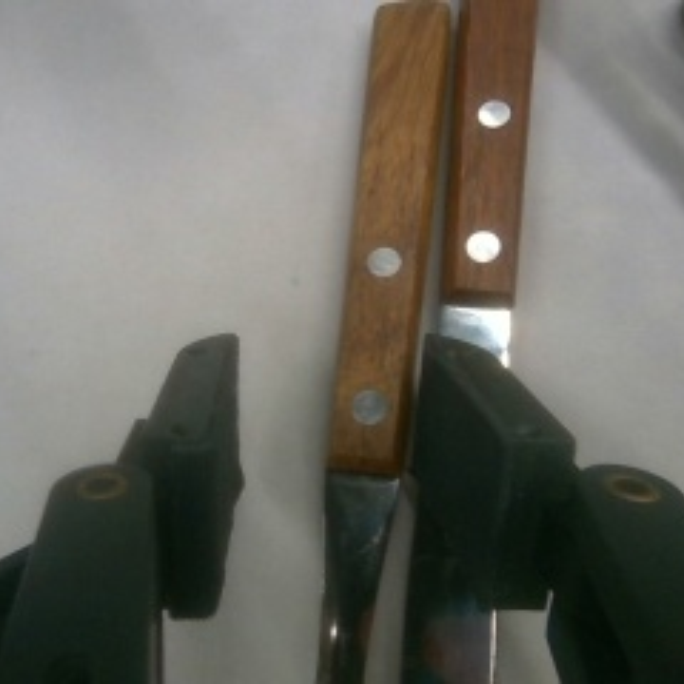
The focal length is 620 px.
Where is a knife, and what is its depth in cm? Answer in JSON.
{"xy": [448, 619], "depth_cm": 10.4}
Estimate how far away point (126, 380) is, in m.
0.126
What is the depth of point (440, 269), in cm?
11.9
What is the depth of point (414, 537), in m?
0.108
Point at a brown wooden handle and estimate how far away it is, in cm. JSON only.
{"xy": [408, 47], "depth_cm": 12.4}
